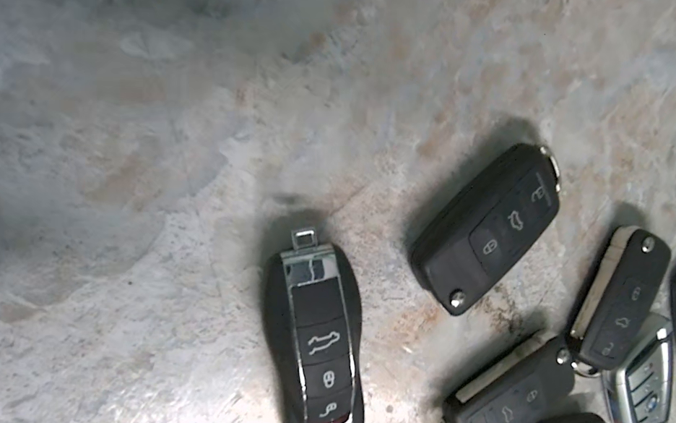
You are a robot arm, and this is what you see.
**Question:** Give the depth of the spot at pixel (307,412) relative to the camera. (Unit: mm) Number only.
**Answer:** 157

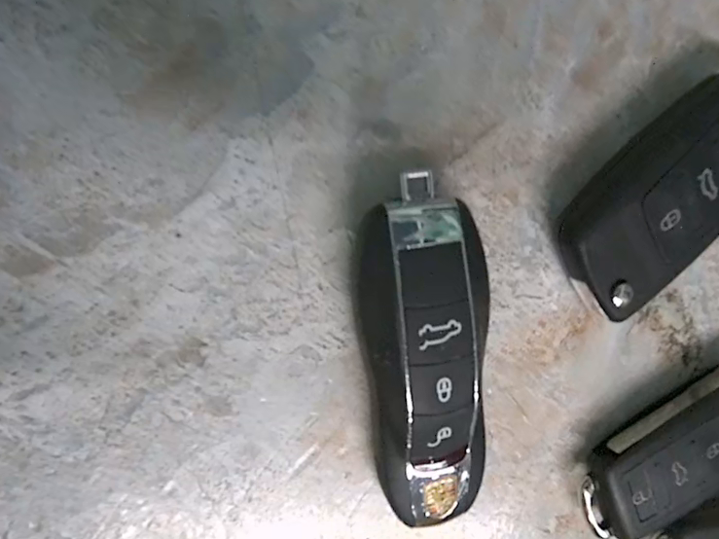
**Question:** Give the depth of the spot at pixel (451,289) relative to the camera. (Unit: mm) Number only.
**Answer:** 146

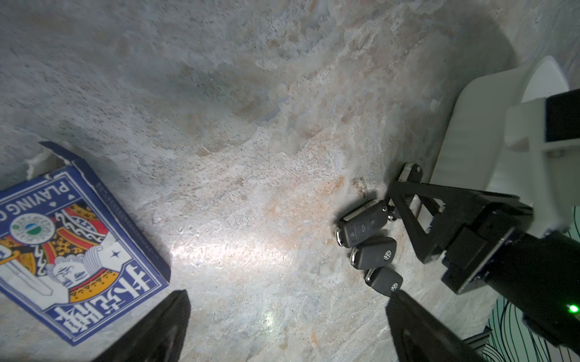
**Question:** Give the depth of the spot at pixel (101,137) relative to the camera. (Unit: mm) Number only.
**Answer:** 119

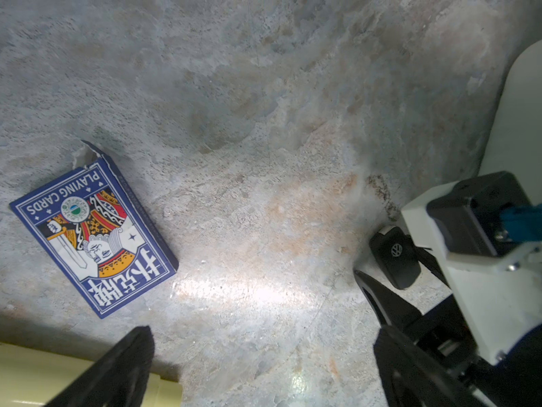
**Question:** Give the depth of the spot at pixel (369,326) relative to the camera. (Unit: mm) Number only.
**Answer:** 244

